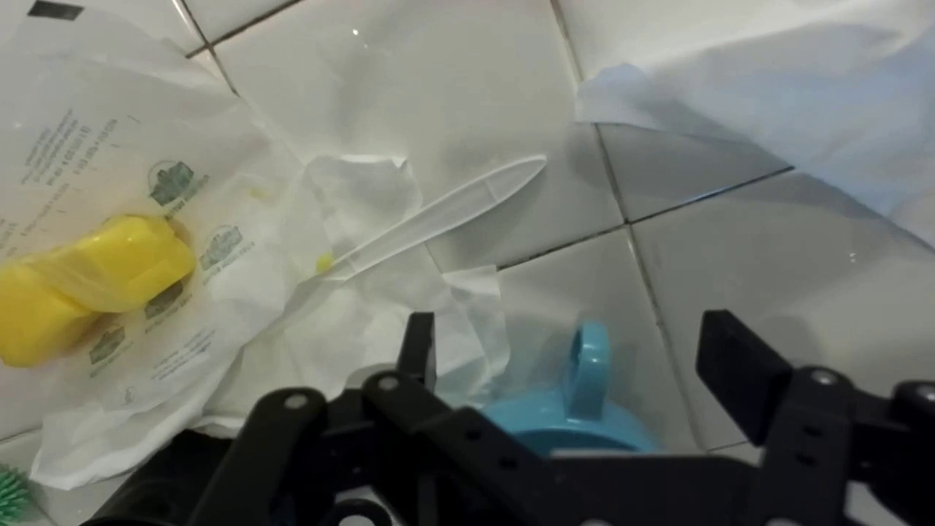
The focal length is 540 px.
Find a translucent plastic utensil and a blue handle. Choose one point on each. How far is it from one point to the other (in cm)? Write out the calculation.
Translucent plastic utensil: pixel (491, 188), depth ≈ 19.1 cm
Blue handle: pixel (589, 360), depth ≈ 17.1 cm
Gap in the image plane ≈ 6.5 cm
Depth gap = 19.1 − 17.1 = 2.0 cm
Total distance = √(gap in the image plane² + depth gap²) = √(6.5² + 2.0²) = 6.8 cm
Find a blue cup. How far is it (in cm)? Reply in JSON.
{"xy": [563, 417], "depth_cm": 17.7}
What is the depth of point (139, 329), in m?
0.22
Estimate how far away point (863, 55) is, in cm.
12.5
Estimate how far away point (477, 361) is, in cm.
21.6
